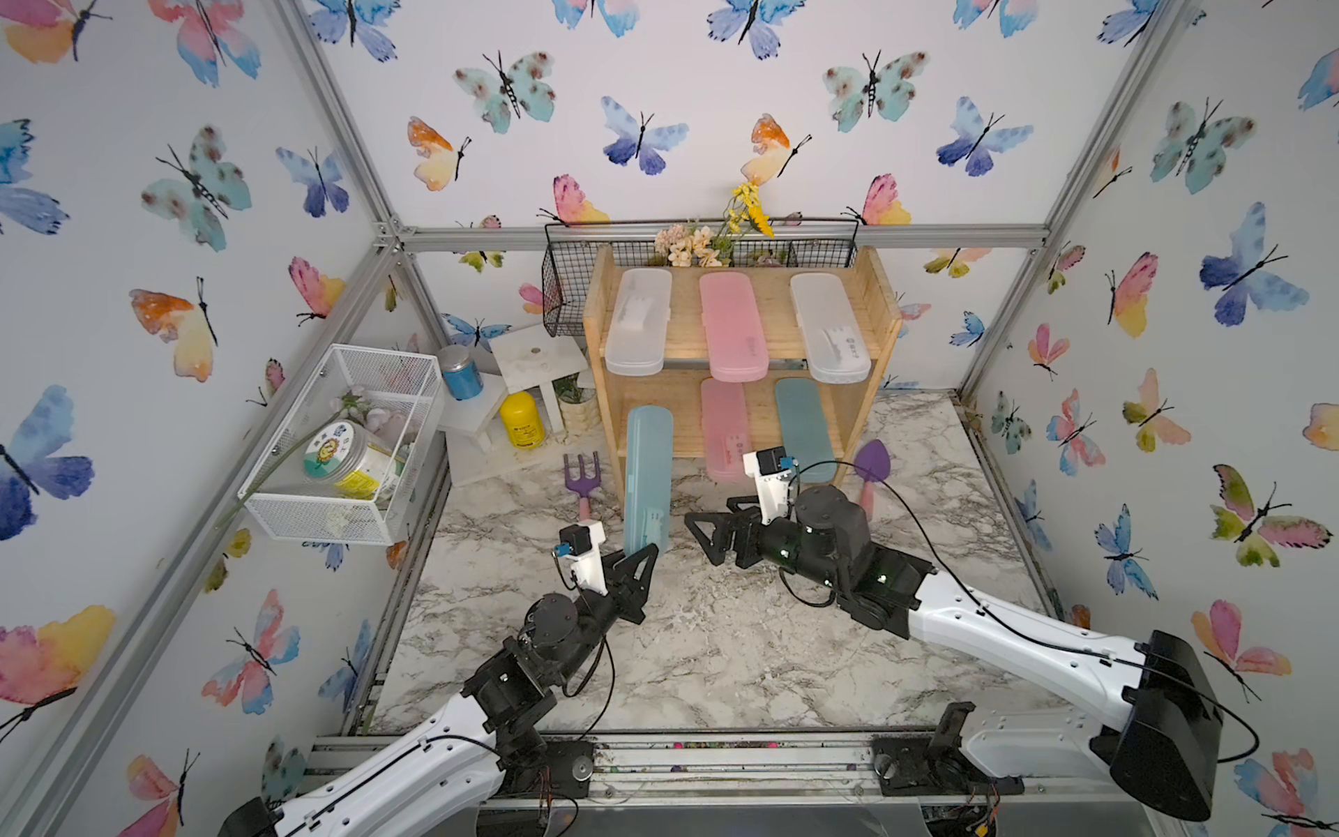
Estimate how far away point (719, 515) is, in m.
0.631
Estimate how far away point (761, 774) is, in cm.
75.3
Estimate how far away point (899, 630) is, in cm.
55.1
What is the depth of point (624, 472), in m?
0.727
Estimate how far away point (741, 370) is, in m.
0.656
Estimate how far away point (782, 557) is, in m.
0.630
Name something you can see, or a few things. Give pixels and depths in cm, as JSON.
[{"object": "white small step stool", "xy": [514, 415], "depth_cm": 103.8}, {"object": "clear pencil case", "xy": [834, 344], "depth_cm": 67.1}, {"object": "round green lid jar", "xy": [342, 452], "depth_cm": 63.9}, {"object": "artificial flowers bunch", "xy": [690, 244], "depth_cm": 82.9}, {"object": "blue metallic can", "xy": [461, 375], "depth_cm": 97.4}, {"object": "black wire basket", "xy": [568, 250], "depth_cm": 95.4}]
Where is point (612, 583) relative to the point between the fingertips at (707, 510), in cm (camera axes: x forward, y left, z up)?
-7.0, 12.1, -8.3
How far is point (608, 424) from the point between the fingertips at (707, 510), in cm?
20.8
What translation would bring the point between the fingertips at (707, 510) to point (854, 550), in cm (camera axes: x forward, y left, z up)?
-17.1, -15.0, -2.1
